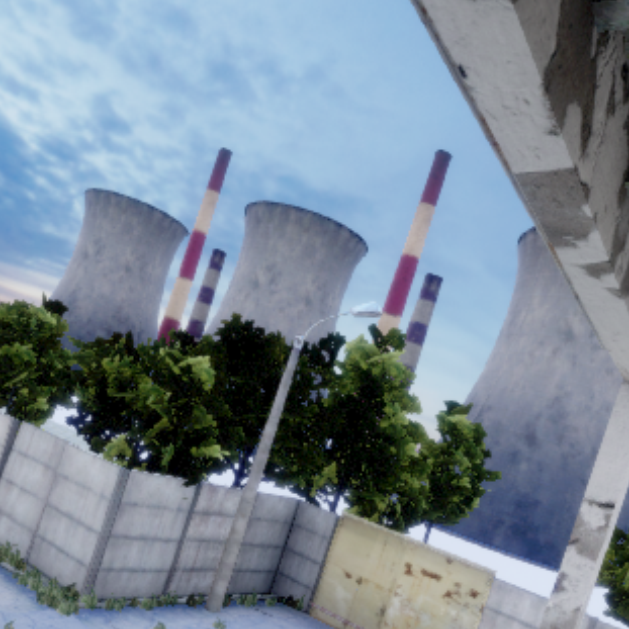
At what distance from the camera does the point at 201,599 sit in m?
18.6

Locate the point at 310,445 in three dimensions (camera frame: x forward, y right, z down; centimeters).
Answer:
(2277, -17, 488)

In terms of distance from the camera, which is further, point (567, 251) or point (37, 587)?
point (37, 587)

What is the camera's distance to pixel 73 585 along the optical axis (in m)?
15.8

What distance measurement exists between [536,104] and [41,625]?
15199 millimetres

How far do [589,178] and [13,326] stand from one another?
2456cm

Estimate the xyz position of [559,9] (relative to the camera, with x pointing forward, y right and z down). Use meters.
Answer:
(2.70, 0.89, -1.07)

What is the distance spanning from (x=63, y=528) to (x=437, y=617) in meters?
11.8

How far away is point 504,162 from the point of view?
4.23 metres

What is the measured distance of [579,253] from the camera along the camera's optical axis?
407 centimetres

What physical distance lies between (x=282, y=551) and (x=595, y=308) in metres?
20.4

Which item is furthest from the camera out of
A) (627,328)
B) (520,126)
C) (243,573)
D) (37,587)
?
(243,573)

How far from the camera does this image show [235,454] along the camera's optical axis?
25.2 meters

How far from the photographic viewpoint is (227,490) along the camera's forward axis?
19979 mm

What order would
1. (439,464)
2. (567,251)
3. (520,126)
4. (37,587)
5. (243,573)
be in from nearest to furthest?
(520,126)
(567,251)
(37,587)
(243,573)
(439,464)

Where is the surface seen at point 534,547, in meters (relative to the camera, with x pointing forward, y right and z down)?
(73.87, 26.21, 28.02)

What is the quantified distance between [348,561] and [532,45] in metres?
21.2

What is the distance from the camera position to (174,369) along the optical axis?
20324mm

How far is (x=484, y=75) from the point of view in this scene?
2774 mm

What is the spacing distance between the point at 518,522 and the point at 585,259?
79.6 m

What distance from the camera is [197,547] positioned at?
19.2 meters

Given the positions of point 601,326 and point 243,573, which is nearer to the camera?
point 601,326

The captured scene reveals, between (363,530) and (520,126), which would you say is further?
(363,530)
